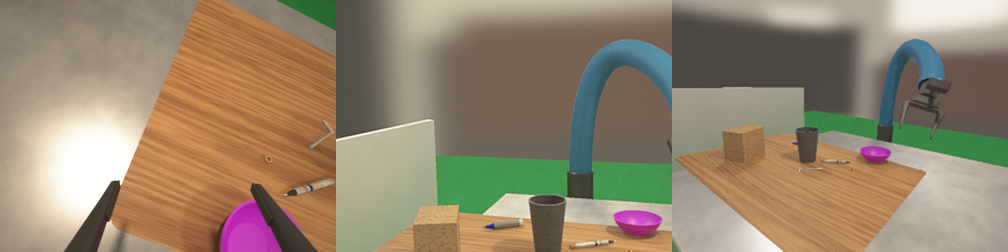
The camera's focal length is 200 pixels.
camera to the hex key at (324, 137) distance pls 0.324 m, roughly.
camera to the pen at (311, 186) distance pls 0.275 m, roughly.
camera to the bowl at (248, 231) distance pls 0.235 m, roughly.
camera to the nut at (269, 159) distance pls 0.283 m, roughly.
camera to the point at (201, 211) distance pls 0.233 m, roughly.
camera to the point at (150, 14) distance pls 0.338 m, roughly.
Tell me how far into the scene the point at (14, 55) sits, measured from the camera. Roughly 0.249 m from the viewpoint.
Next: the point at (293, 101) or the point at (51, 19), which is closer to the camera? Going with the point at (51, 19).
